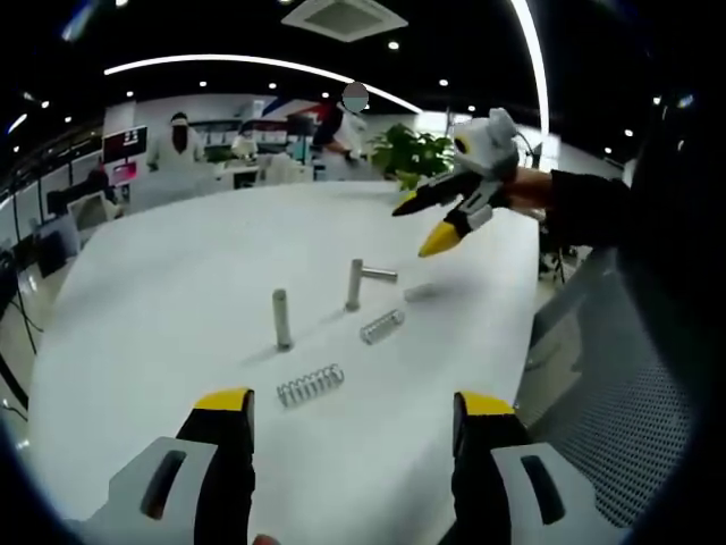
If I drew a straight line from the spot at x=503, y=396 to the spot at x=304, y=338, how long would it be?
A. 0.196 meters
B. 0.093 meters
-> A
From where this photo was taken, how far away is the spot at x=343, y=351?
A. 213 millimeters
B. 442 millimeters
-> A
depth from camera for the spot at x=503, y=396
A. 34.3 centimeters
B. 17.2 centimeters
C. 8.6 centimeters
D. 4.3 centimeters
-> B
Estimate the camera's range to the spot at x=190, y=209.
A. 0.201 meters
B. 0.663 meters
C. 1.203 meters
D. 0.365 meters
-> B
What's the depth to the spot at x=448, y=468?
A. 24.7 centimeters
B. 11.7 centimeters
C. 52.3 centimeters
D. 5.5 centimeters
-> B
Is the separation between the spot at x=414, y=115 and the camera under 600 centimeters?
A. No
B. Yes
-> B
